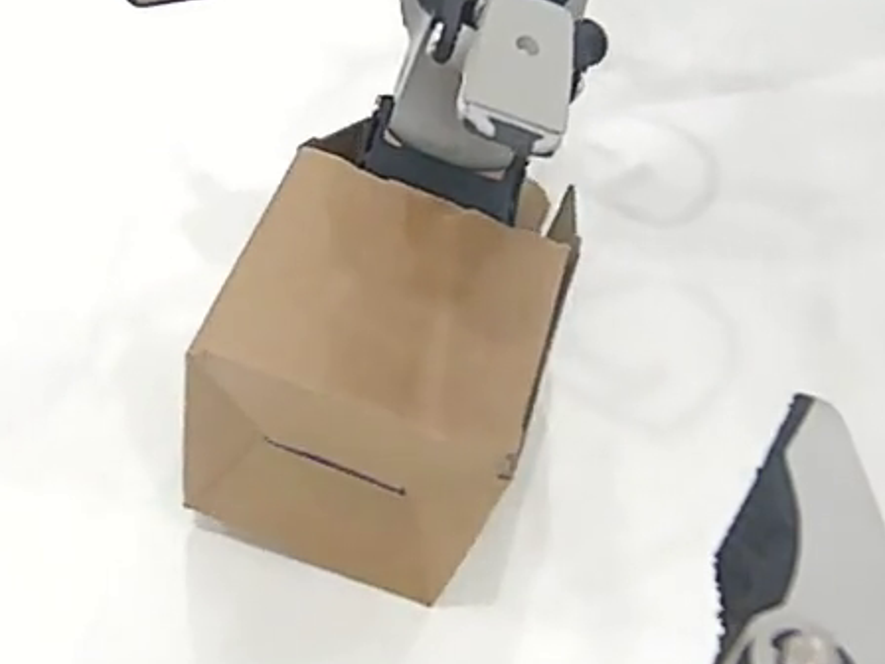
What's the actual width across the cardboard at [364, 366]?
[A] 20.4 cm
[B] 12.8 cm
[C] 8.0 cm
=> [C]
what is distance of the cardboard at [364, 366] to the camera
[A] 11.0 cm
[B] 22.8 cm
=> [B]
